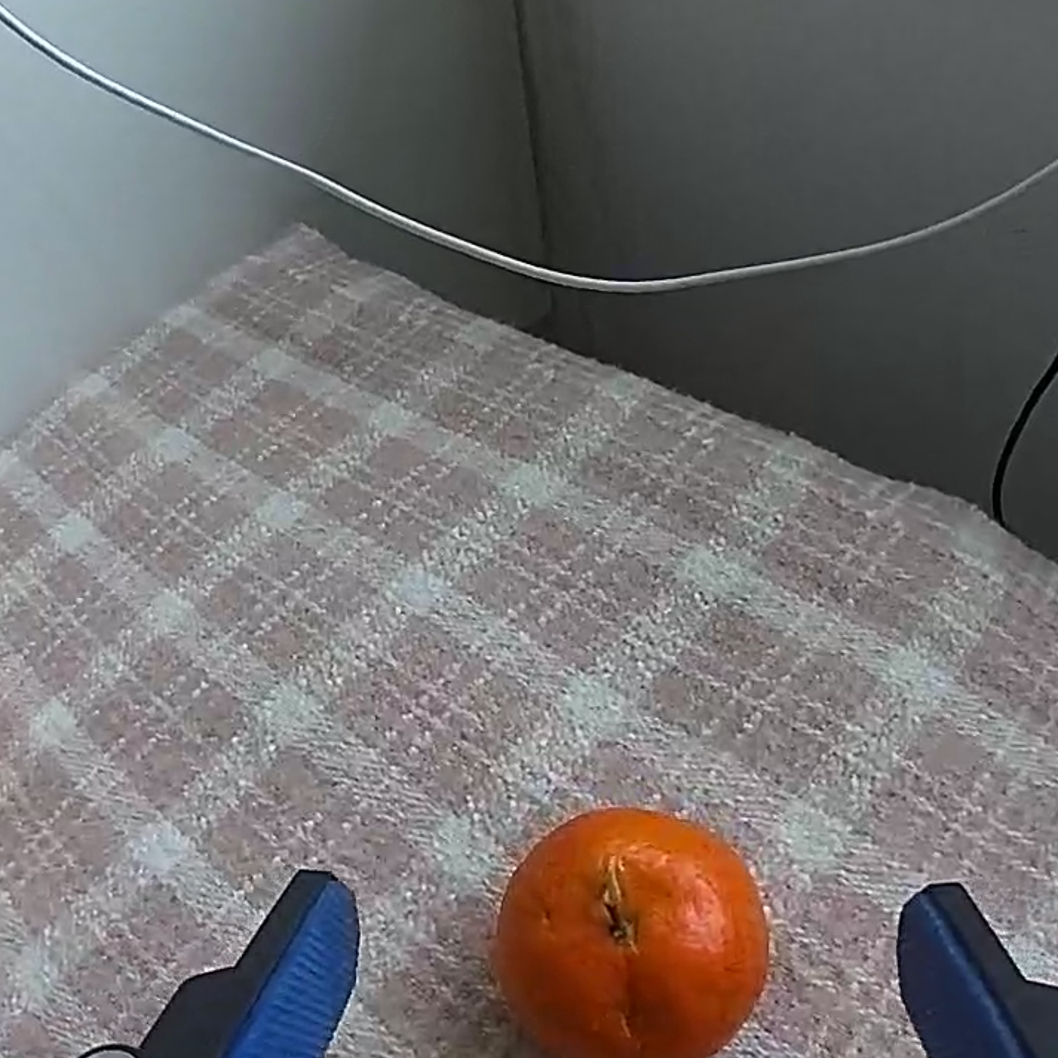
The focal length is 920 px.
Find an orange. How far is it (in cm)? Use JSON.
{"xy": [631, 926], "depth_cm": 12.0}
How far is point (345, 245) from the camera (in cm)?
32.0
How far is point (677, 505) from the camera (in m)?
0.203
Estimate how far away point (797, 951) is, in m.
0.147
